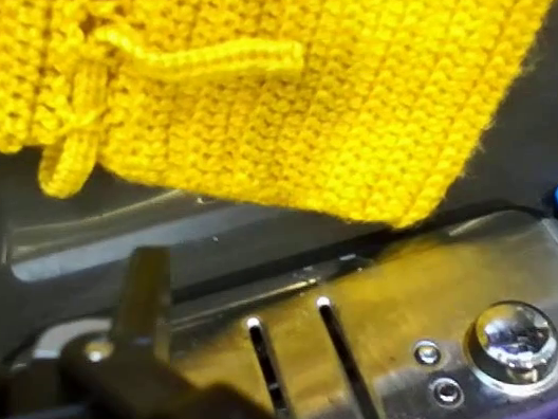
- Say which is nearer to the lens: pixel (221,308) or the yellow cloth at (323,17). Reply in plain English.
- Comparing how far pixel (221,308) and the yellow cloth at (323,17) are from the camera, the nearer is the yellow cloth at (323,17).
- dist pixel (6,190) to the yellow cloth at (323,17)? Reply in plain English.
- The distance from pixel (6,190) to the yellow cloth at (323,17) is 15.7 cm.
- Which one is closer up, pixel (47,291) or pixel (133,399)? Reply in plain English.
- Of pixel (47,291) and pixel (133,399), nearest the camera position is pixel (133,399).
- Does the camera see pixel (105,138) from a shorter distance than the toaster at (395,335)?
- yes
